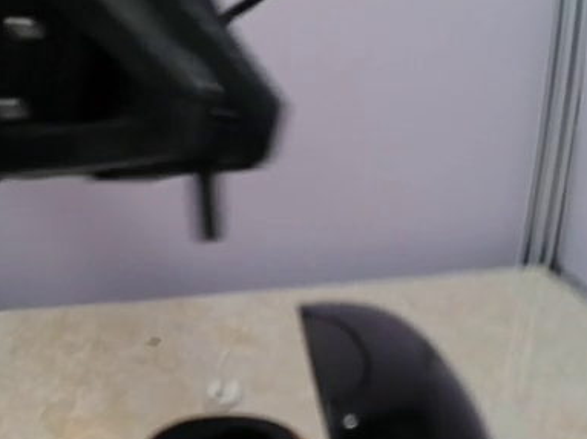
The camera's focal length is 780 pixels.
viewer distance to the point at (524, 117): 93.2 cm
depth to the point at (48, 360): 67.2 cm
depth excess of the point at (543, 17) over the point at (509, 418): 26.3 cm
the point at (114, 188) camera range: 80.3 cm
